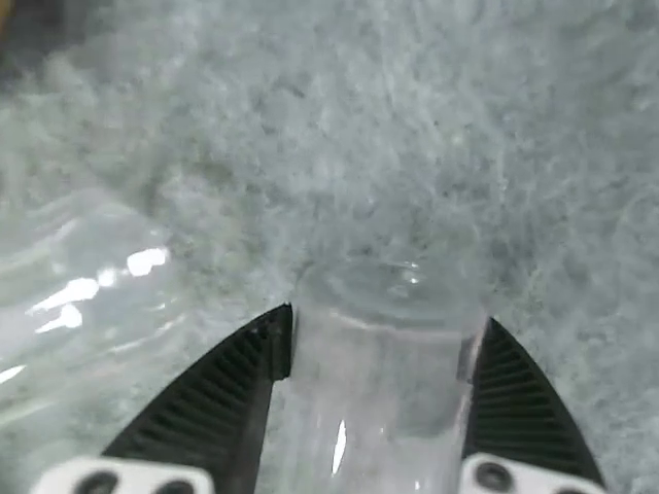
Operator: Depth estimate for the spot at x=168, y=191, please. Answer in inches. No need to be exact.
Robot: 5 in.
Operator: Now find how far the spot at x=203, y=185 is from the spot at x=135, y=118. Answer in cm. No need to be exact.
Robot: 2 cm.
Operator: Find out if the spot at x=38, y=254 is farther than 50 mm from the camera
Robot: Yes.
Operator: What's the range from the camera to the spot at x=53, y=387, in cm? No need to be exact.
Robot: 13 cm.
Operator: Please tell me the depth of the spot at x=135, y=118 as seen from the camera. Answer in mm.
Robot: 116 mm.
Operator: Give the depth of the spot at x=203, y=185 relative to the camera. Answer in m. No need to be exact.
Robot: 0.12 m.
